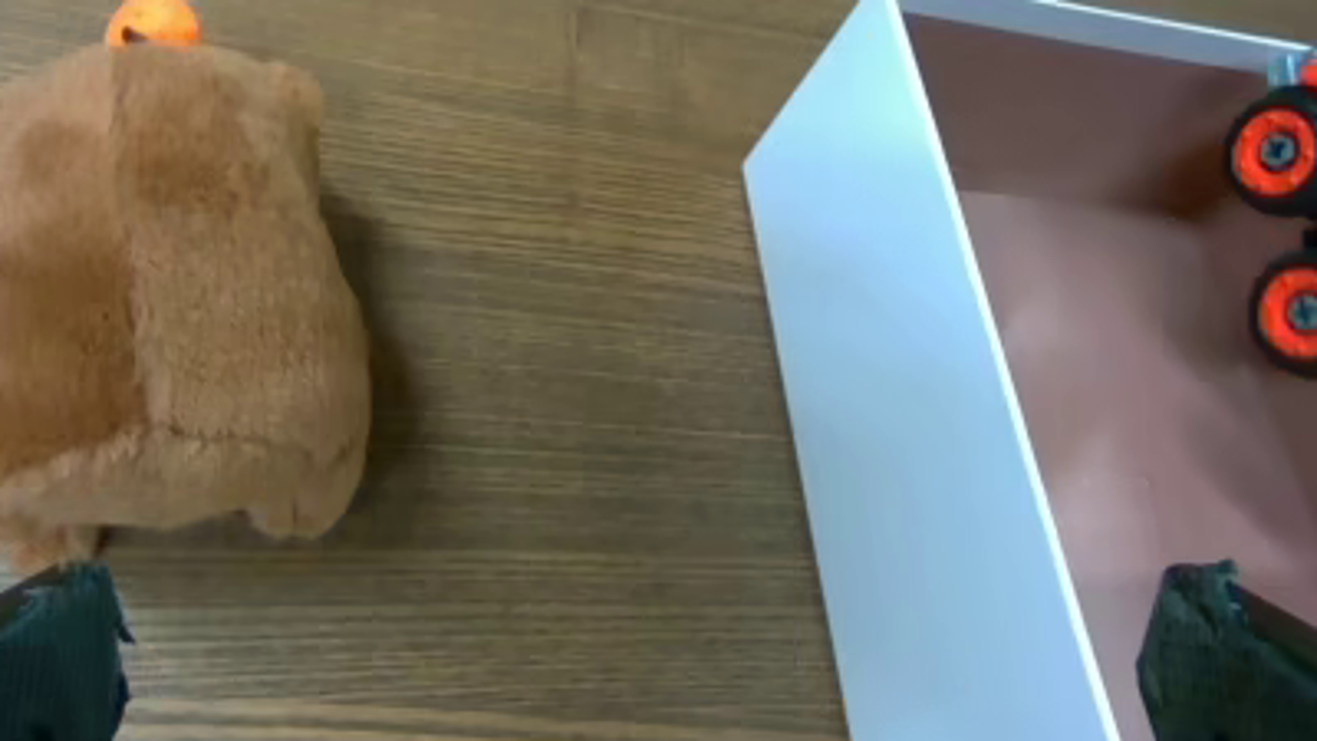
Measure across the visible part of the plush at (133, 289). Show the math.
Physical size ≈ 9.4 cm
Opposite edges: (101, 42), (164, 529)
Size in the image = √((164 - 101)² + (529 - 42)²) = 491 px
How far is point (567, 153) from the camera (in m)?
0.324
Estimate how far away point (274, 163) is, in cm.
20.2
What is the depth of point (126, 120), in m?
0.186
